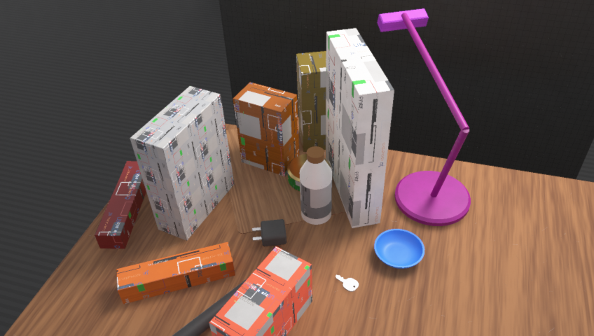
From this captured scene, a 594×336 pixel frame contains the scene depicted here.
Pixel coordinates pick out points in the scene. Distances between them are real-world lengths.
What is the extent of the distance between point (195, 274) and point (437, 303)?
0.388 metres

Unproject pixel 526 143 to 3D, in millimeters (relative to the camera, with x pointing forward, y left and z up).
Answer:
(1401, -605, 64)

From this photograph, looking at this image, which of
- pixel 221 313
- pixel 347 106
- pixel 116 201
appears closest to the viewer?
pixel 221 313

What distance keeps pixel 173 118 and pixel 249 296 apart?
315 mm

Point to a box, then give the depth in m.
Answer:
[312,98], 1.033 m

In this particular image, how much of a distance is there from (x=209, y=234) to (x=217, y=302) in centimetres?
16.6

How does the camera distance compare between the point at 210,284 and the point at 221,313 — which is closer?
the point at 221,313

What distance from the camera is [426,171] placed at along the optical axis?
103.9cm

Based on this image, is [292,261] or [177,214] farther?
[177,214]

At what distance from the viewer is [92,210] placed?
1924 mm

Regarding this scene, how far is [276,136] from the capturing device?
1.006 meters

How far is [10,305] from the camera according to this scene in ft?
5.349

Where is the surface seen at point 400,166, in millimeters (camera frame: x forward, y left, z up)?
(1081, -210, 4)

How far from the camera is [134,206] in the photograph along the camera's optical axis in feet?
3.223

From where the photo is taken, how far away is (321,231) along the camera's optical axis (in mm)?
957

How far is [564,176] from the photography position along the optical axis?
1431mm

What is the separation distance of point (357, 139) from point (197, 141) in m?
0.268

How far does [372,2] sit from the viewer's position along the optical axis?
126.9cm
